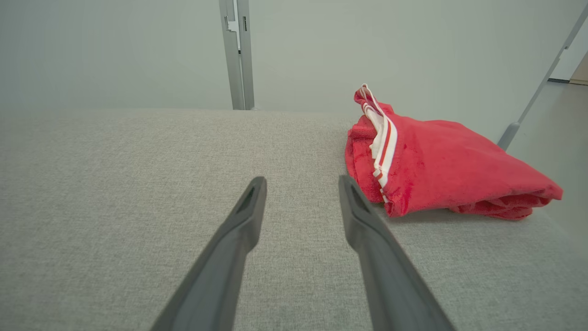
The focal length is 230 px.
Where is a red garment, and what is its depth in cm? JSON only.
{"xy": [425, 164], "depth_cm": 22.8}
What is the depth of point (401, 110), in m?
0.746
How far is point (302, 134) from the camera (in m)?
0.349
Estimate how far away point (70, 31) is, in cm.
55.4
